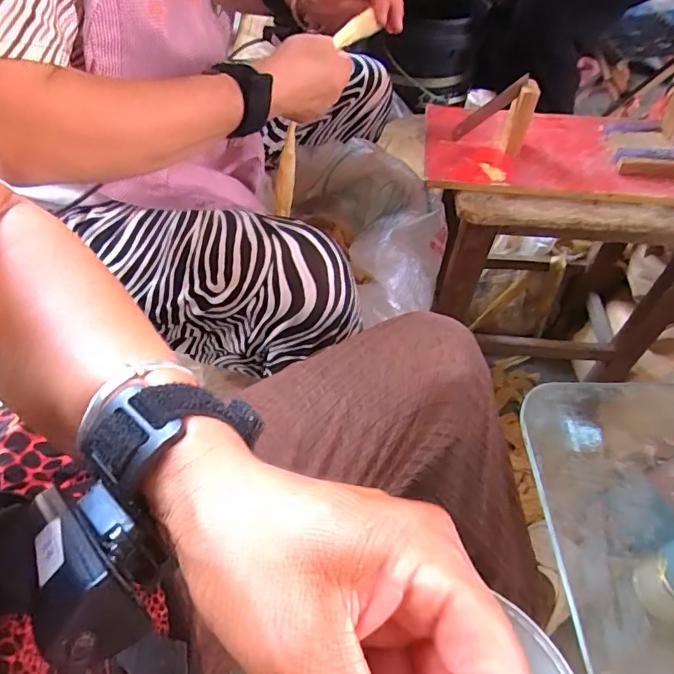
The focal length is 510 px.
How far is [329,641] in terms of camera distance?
13.5 cm

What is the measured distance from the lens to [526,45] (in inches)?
46.38

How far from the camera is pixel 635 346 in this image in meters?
0.723

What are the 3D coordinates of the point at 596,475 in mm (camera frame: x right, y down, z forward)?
(168, 89, 329)

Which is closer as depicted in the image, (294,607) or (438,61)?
(294,607)

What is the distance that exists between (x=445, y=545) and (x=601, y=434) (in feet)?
0.826

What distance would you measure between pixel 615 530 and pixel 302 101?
0.419 m

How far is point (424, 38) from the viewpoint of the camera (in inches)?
45.26

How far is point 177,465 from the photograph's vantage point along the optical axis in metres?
0.172

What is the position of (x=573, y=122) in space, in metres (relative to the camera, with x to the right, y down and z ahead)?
(0.310, -0.281, 0.665)

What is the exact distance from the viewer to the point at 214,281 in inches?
19.08

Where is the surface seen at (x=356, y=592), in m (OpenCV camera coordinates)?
(0.006, 0.074, 0.146)

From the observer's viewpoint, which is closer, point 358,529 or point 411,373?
point 358,529

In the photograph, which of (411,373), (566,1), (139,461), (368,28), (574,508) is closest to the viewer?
(139,461)

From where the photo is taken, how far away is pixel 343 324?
49.3 centimetres

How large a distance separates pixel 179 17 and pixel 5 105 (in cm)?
23.7

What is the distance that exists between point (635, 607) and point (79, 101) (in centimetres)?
77.4

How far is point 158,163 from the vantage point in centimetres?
41.9

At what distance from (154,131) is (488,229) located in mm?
384

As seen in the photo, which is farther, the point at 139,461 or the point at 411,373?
the point at 411,373

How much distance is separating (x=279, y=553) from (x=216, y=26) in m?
0.621

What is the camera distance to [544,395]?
371mm

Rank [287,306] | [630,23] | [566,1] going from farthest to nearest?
[630,23], [566,1], [287,306]
